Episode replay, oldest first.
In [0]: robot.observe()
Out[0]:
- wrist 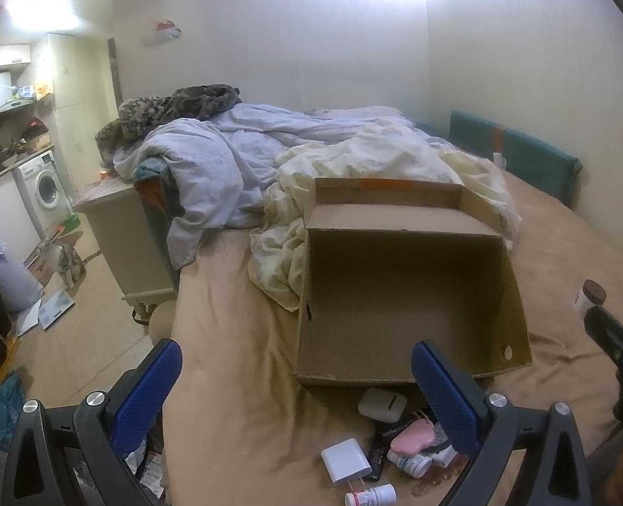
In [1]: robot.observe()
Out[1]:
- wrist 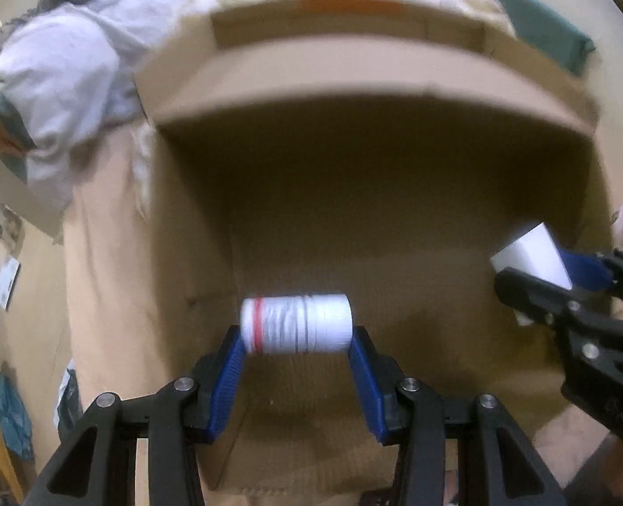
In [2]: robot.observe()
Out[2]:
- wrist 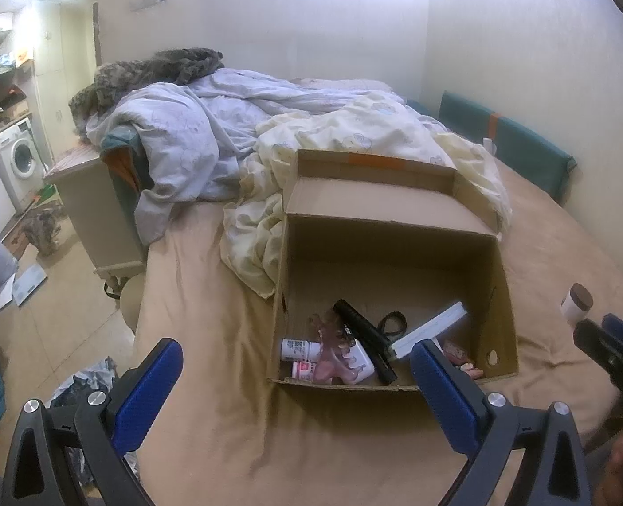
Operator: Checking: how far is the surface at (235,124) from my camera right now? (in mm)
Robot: 730
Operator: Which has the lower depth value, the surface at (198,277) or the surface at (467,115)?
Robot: surface at (198,277)
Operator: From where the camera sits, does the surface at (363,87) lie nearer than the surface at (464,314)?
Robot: Nope
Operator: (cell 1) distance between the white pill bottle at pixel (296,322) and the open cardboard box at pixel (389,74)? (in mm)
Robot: 130
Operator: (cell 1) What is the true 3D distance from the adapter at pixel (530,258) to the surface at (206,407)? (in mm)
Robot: 148
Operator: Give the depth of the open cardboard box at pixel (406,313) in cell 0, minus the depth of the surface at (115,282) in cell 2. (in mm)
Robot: -529
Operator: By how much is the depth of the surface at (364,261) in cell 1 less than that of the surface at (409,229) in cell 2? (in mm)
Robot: 112
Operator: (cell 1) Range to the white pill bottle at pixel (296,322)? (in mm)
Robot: 102
